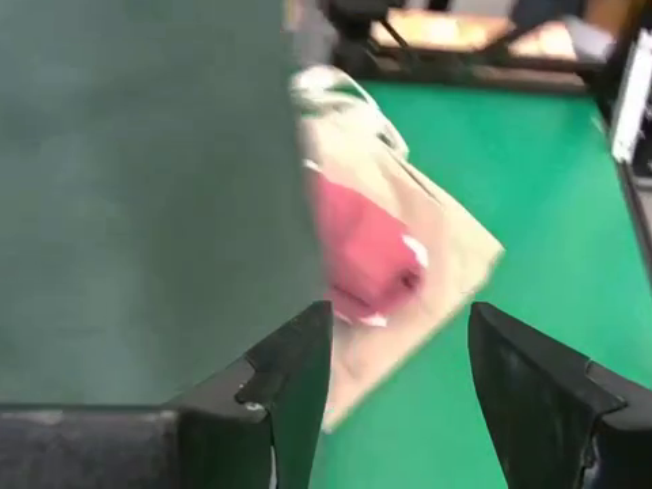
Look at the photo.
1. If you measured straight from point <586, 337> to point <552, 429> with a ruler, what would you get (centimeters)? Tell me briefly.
The real-world distance between point <586, 337> and point <552, 429> is approximately 45.4 cm.
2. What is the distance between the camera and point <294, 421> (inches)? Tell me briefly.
Point <294, 421> sits 2.8 in from the camera.
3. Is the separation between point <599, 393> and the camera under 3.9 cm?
no
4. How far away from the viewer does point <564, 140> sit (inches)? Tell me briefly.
Measured from the camera, point <564, 140> is 23.0 in away.
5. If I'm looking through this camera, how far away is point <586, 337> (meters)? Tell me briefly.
Point <586, 337> lies at roughly 0.446 m from the camera.
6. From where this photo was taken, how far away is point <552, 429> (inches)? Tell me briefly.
The distance from the camera to point <552, 429> is 2.6 in.
